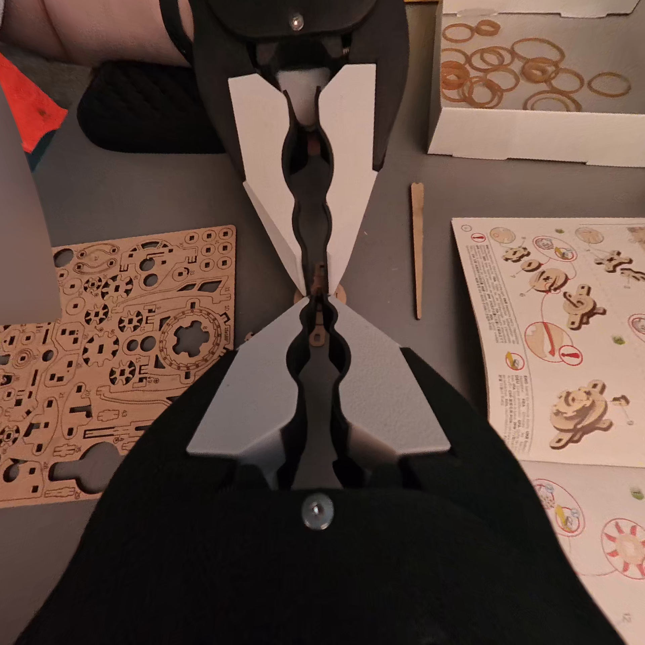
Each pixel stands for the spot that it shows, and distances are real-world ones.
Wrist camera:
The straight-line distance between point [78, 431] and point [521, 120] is 33.0 cm.
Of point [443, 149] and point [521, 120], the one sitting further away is point [443, 149].
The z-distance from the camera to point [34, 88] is 121.3 cm.
